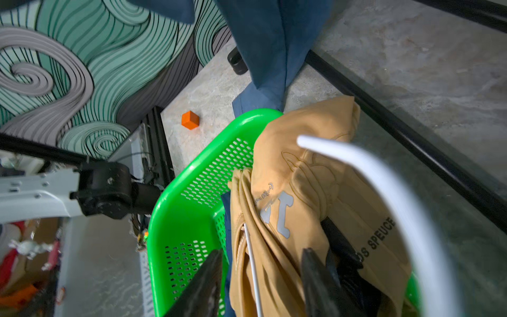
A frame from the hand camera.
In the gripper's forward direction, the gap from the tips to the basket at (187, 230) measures 15.5cm.
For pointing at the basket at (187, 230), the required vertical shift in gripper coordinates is down.
